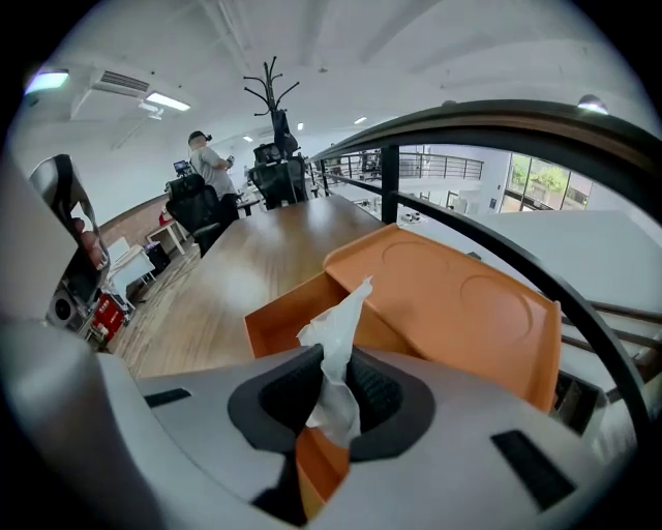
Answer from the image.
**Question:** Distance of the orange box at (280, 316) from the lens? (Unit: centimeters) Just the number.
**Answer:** 20.1

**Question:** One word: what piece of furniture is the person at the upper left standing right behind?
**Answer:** chair

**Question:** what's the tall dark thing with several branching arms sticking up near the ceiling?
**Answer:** a coat rack

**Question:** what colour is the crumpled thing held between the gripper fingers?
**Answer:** It's white.

